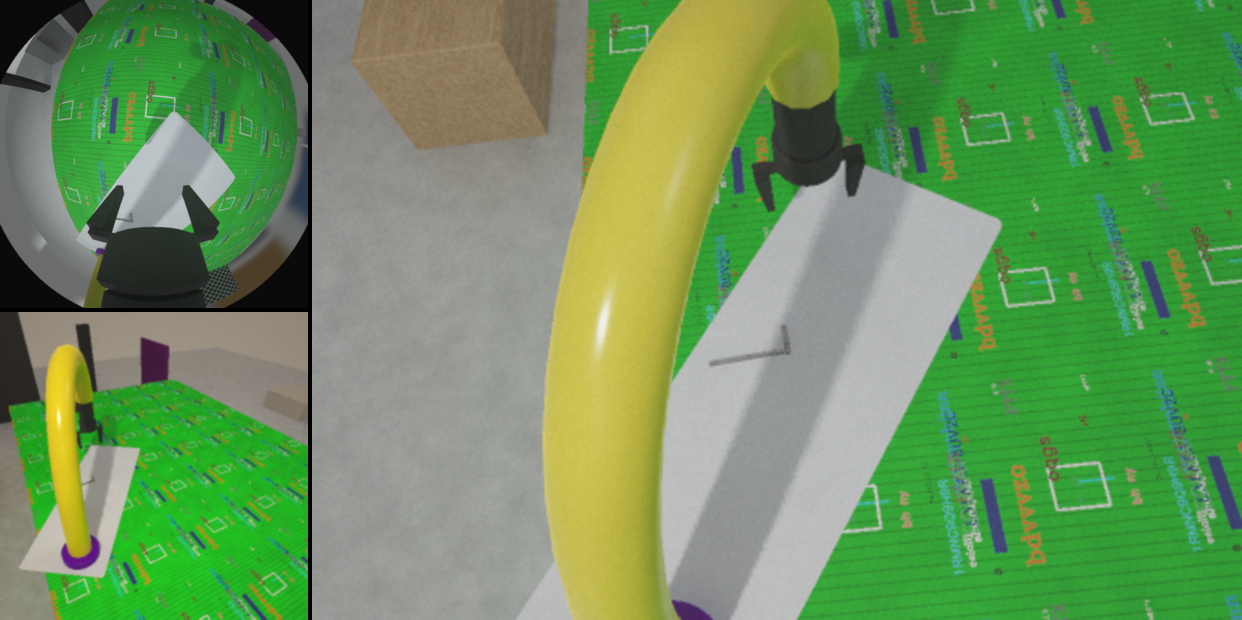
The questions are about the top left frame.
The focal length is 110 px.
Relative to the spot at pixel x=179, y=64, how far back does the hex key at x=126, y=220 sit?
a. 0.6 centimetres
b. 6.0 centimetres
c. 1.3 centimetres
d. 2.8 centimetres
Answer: b.
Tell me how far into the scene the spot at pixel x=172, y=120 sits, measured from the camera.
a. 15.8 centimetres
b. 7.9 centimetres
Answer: a.
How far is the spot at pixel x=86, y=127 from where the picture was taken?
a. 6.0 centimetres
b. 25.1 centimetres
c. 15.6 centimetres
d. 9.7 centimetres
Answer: c.
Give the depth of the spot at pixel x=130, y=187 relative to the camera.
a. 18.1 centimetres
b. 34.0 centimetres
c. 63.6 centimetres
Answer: a.
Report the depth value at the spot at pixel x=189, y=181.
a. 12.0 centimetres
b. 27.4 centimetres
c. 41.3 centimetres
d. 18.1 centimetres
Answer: d.
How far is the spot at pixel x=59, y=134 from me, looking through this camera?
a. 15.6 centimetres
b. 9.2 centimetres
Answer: a.
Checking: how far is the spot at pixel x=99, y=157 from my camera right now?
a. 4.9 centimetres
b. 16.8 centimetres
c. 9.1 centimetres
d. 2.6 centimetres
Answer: b.
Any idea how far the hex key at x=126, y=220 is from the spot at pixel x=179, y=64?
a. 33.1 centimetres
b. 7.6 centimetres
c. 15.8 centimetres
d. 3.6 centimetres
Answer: a.
